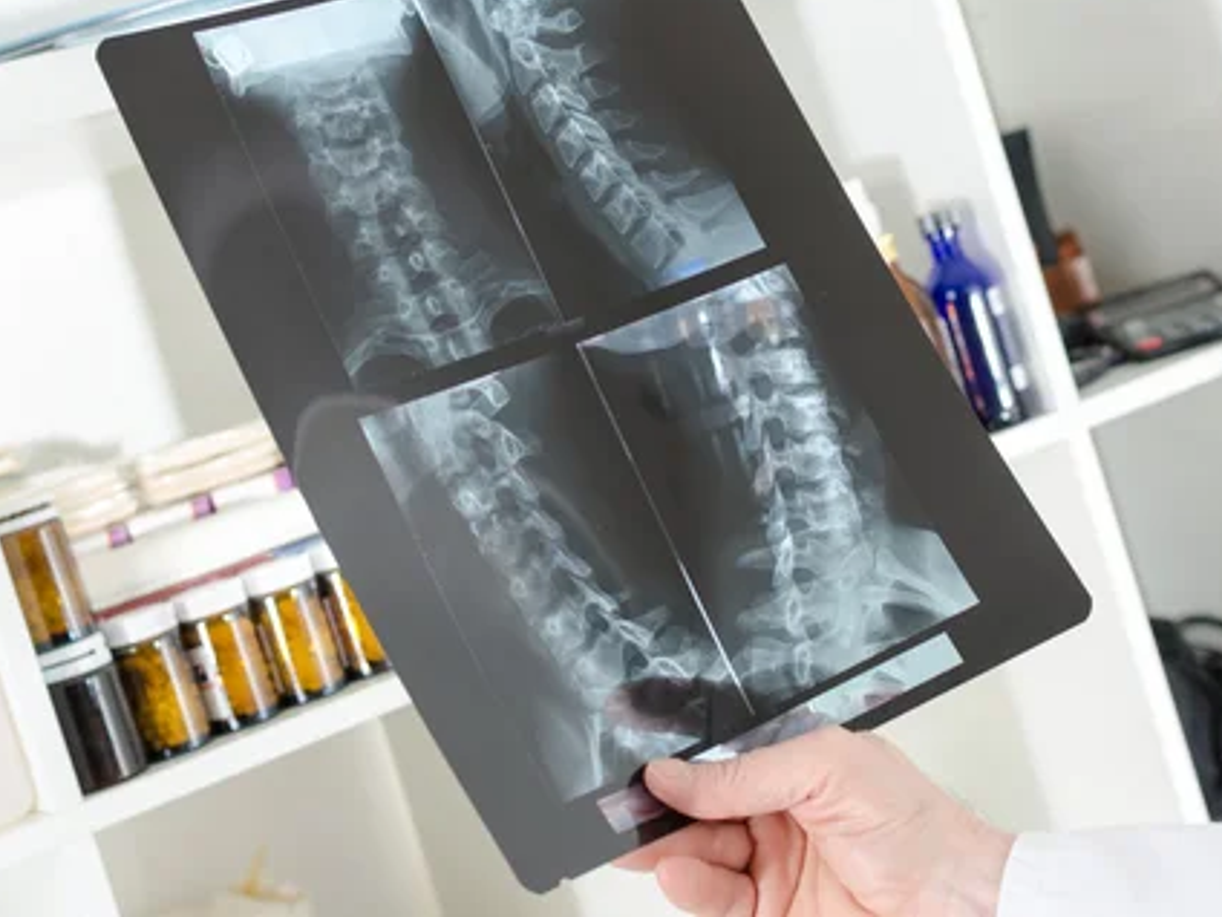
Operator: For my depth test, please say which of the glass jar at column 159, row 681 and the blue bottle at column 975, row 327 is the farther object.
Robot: Of the two, the glass jar at column 159, row 681 and the blue bottle at column 975, row 327, the farther is the blue bottle.
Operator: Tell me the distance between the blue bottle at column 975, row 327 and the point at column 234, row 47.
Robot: Taking depth into account, the blue bottle at column 975, row 327 and the point at column 234, row 47 are 0.62 m apart.
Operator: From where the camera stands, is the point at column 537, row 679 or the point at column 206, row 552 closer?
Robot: Of the point at column 206, row 552 and the point at column 537, row 679, the one nearer the lens is the point at column 537, row 679.
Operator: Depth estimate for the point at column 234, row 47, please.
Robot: The image puts the point at column 234, row 47 at a depth of 1.43 m.
